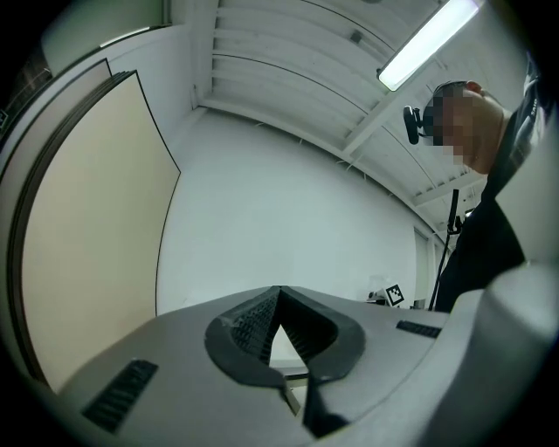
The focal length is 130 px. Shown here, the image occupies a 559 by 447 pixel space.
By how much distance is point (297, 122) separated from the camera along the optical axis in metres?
1.414

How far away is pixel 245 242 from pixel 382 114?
5.927ft

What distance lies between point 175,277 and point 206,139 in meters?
1.378

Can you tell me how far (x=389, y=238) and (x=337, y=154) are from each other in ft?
4.738

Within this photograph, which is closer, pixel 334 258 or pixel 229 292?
pixel 229 292

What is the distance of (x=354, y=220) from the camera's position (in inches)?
58.98

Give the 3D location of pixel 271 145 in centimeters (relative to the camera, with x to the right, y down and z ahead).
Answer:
(-10.5, -90.4, 144.3)

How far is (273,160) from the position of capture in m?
1.385

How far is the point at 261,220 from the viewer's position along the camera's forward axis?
1.146 meters

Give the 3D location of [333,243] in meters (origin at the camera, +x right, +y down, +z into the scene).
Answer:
(0.549, 0.225, 1.308)

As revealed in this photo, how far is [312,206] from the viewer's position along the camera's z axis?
135.9 centimetres

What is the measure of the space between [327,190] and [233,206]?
1.069 metres

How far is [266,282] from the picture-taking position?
1.008 meters

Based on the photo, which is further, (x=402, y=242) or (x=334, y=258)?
(x=402, y=242)

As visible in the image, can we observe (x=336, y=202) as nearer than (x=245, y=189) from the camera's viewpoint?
No

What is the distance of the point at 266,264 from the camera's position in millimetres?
1052

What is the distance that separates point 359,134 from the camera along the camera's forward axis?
1.230 metres

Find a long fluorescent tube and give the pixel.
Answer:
(427, 39)
